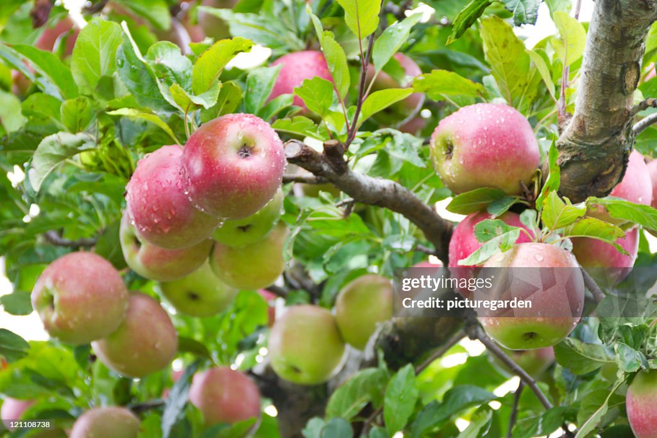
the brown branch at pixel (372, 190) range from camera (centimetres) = 80.2
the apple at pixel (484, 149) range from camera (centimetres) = 75.4
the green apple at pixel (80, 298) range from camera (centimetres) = 87.5
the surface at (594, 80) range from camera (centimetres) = 71.9
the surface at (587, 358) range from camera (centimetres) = 80.8
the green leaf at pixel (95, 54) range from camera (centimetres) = 84.7
